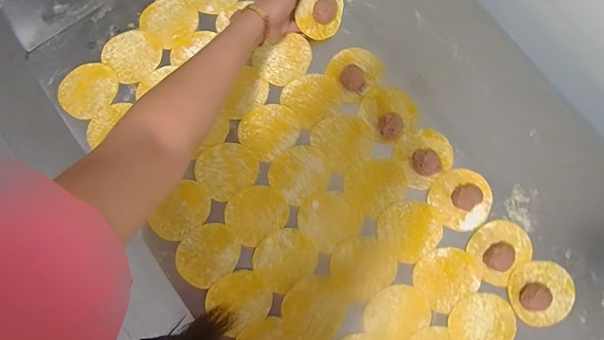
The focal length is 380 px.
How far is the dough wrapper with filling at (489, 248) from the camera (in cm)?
50.9
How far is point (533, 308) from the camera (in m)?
0.492
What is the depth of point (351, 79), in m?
0.557
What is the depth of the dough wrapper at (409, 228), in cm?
52.6
